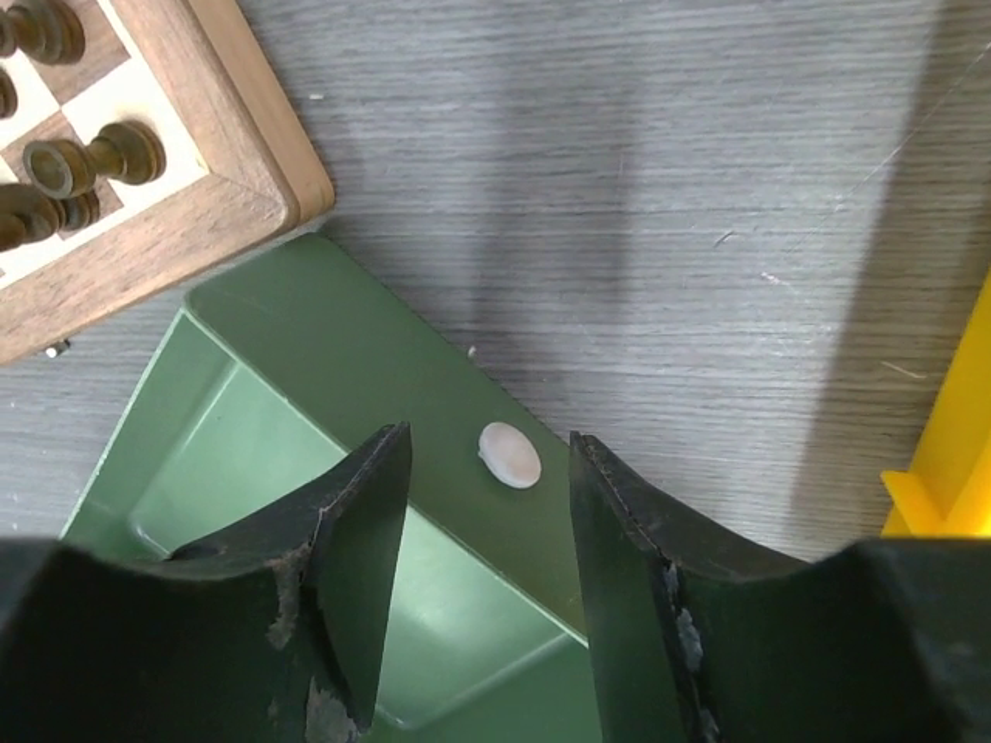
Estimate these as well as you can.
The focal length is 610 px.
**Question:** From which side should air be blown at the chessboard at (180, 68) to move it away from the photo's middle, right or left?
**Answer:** right

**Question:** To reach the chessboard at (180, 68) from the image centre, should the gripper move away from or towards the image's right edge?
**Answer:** away from

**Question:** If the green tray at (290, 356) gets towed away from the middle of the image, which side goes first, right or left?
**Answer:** left

